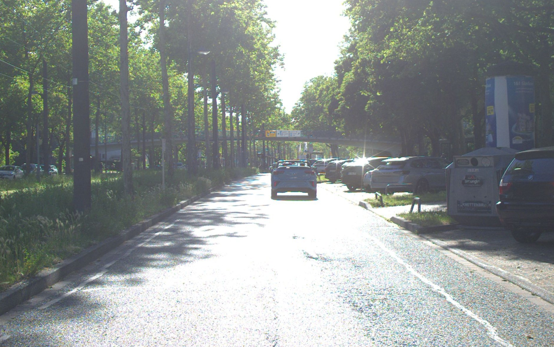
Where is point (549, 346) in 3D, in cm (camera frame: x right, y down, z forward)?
(228, 144, 849)

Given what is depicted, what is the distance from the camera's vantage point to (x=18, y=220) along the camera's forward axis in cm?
1515

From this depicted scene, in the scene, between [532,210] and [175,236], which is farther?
[175,236]

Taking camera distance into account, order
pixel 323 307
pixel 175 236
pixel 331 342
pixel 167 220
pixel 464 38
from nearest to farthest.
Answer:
pixel 331 342 < pixel 323 307 < pixel 175 236 < pixel 167 220 < pixel 464 38

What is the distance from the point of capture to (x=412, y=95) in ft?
188

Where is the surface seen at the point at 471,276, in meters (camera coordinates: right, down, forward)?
(2.61, 1.38, 13.60)

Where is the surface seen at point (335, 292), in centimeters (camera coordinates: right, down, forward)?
(67, 137, 1174)

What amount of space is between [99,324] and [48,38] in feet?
175

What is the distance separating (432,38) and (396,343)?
40607mm

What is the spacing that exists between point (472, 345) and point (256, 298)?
3.22m

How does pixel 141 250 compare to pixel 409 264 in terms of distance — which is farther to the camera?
pixel 141 250

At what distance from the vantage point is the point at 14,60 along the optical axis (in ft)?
199

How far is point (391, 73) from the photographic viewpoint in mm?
59811

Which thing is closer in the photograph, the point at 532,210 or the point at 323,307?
the point at 323,307

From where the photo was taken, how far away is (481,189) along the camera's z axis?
20395 mm

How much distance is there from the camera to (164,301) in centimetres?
1100

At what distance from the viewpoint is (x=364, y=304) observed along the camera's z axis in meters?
11.0

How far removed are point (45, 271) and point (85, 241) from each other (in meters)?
4.28

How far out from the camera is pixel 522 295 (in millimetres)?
11788

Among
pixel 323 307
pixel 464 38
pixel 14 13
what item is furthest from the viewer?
pixel 14 13

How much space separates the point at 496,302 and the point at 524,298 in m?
0.44

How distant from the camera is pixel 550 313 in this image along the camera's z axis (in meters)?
10.4

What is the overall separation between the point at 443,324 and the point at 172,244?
9.25 metres
